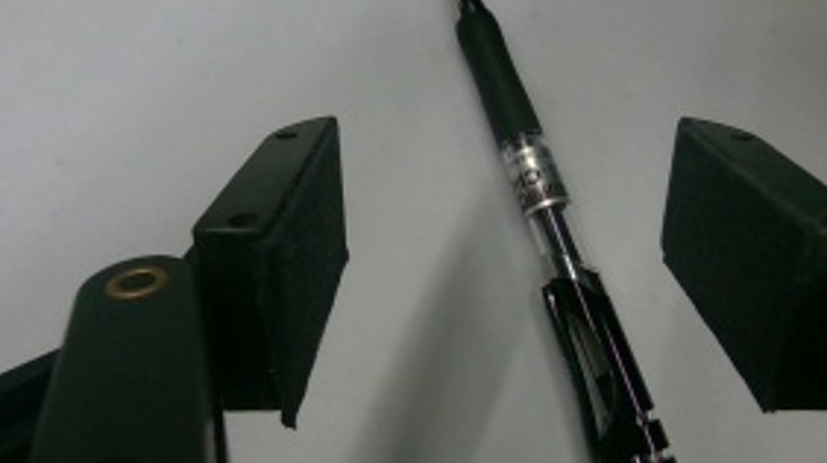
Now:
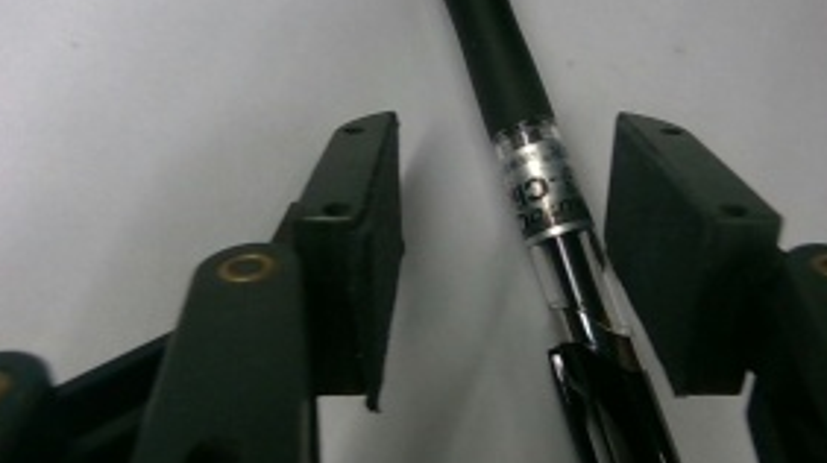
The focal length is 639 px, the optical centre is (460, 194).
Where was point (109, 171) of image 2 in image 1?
[227, 162]
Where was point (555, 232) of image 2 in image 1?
[545, 204]
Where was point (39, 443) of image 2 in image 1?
on the gripper
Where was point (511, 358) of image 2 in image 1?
[515, 297]
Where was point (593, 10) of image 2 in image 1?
[567, 66]
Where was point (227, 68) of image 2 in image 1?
[310, 96]
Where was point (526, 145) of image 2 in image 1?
[524, 148]
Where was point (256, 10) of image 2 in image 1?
[331, 58]
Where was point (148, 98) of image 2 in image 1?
[254, 114]
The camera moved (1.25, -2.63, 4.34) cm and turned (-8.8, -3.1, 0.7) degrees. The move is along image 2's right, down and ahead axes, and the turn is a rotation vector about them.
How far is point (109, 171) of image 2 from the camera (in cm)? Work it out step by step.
Same point in image 1: (227, 162)
Lens distortion: small
Without the rotation = (227, 162) rotated by (8.8, 3.1, -0.7) degrees = (260, 66)
Parallax in x = 260 - 109 = 151 px
Pixels from centre = 260 - 460 = -200 px
Depth = (focal length · move right - pixels from centre · move ahead) / parallax = (639 · 1.25 - (-200) · 4.34) / 151 = (798.75 - (-868)) / 151 = 1666.75 / 151 = 11.0 cm
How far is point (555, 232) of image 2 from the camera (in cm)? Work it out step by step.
Same point in image 1: (545, 204)
Lens distortion: small
Without the rotation = (545, 204) rotated by (8.8, 3.1, -0.7) degrees = (581, 104)
Parallax in y = 104 - 232 = -128 px
Pixels from centre = 104 - 194 = -90 px
Depth = (focal length · move down - pixels from centre · move ahead) / parallax = (639 · (-2.63) - (-90) · 4.34) / (-128) = (-1680.57 - (-390.6)) / (-128) = -1289.97 / (-128) = 10.1 cm
